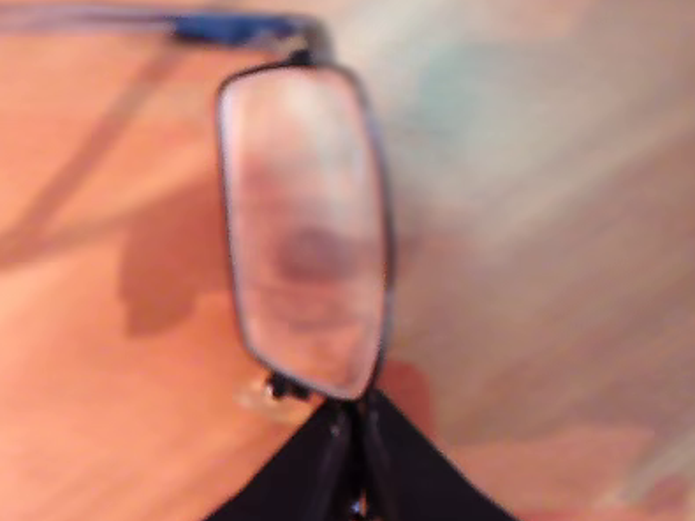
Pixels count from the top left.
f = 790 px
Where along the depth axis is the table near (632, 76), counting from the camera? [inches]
Approx. 5.4 inches
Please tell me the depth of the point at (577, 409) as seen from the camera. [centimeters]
Approx. 14.5 centimeters
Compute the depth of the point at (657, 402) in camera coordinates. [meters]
Approx. 0.146 meters
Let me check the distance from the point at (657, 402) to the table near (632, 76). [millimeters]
Approx. 58 millimeters
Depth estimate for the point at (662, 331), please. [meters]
Approx. 0.144 meters
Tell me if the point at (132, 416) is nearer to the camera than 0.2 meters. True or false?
True
